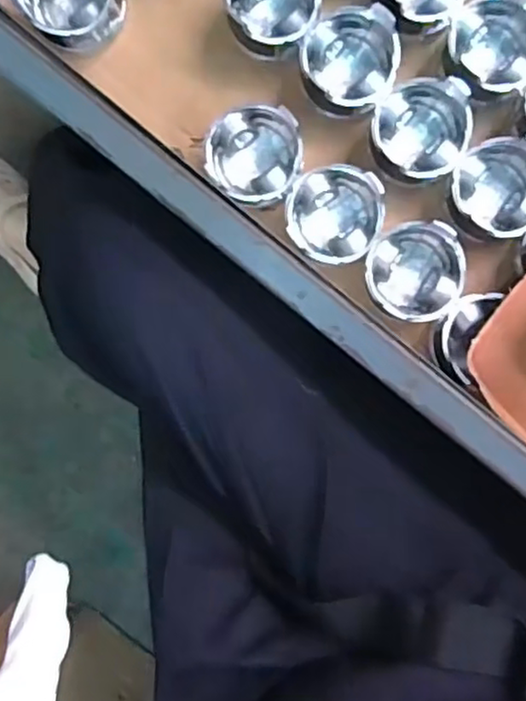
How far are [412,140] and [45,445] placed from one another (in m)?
0.747

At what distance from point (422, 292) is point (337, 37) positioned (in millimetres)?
245

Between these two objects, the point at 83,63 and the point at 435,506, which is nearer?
the point at 435,506

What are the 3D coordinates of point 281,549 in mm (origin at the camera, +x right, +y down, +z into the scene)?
(13, 121, 426)

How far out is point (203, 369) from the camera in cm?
38.7

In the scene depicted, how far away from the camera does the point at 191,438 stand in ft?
1.346

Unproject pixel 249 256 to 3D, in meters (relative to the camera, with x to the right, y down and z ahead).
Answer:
(-0.006, -0.049, 0.344)

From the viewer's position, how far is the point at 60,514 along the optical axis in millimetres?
1019

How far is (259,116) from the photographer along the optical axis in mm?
604

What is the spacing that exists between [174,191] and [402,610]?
0.261 meters

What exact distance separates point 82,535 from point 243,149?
675 millimetres

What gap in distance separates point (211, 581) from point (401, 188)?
39.3cm

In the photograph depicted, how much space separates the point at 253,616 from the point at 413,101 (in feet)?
1.487

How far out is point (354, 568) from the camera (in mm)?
399

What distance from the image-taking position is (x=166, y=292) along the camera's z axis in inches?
14.62

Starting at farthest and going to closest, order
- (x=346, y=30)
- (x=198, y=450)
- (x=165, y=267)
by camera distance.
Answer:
1. (x=346, y=30)
2. (x=198, y=450)
3. (x=165, y=267)

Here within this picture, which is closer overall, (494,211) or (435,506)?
(435,506)

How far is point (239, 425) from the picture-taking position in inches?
15.51

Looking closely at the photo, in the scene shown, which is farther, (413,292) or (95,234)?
(413,292)

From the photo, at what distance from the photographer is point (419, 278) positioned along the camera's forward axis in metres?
0.616

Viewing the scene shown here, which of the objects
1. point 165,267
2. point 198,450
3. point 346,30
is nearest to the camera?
point 165,267

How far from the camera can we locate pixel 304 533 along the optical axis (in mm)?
409

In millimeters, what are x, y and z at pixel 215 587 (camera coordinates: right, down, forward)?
(-29, 148, 442)
